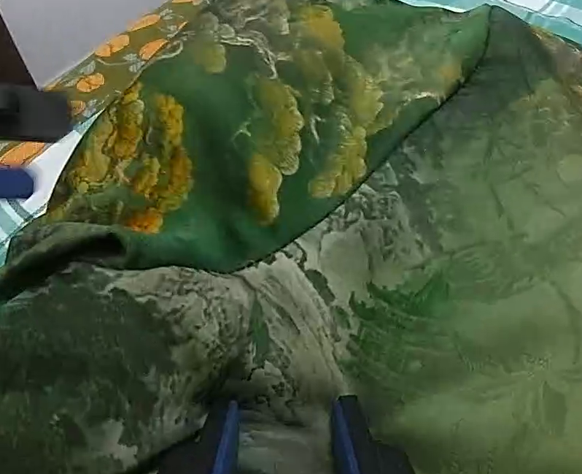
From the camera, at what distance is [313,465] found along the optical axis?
0.304ft

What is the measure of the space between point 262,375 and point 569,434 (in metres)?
0.08

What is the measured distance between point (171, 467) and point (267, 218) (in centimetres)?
9.0

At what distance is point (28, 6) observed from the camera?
127.2cm

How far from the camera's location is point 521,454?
93 millimetres

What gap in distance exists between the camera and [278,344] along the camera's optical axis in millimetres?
116

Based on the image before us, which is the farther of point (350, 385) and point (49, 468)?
point (350, 385)

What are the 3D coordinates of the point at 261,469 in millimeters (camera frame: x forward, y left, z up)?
(91, 7, -52)

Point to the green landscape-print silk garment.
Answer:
(508, 253)

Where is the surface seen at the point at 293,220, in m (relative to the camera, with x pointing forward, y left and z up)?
(0.151, -0.001, 0.006)

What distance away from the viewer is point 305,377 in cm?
11.3

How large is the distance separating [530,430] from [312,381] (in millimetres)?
60

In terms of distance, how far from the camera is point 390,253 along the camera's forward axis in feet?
0.46

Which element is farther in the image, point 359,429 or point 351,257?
point 351,257

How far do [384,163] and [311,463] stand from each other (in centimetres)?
10.9

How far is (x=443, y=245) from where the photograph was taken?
139 millimetres

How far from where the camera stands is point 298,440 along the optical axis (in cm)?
10.0

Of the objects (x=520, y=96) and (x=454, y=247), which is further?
(x=520, y=96)
